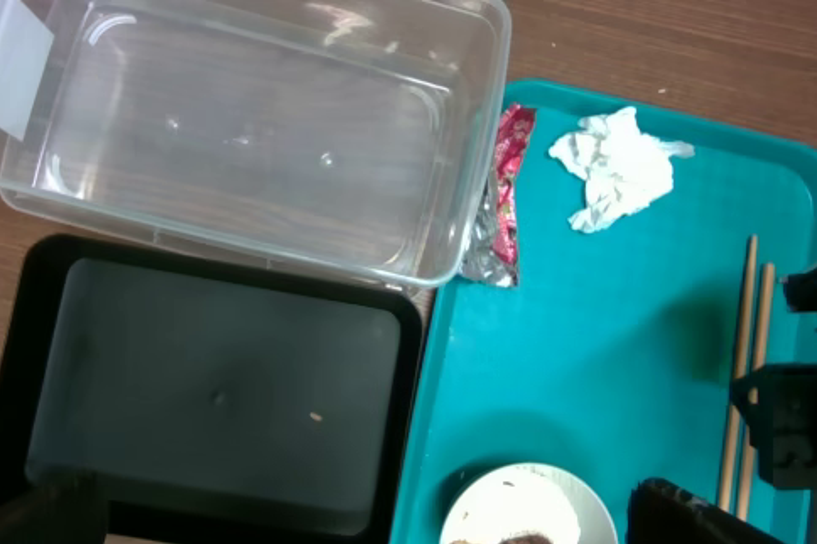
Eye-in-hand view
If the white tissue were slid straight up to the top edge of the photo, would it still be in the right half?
yes
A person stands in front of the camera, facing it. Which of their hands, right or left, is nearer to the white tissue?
left
